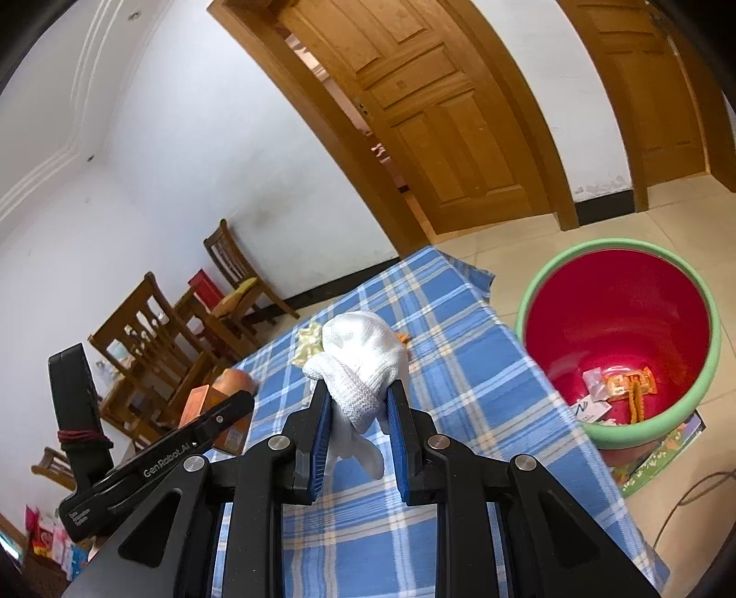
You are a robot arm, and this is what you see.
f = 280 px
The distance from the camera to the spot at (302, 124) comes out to 1.16 m.
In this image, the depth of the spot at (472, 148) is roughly 1.22 m.
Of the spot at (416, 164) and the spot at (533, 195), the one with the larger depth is the spot at (416, 164).
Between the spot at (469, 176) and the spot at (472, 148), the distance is 0.18 m.
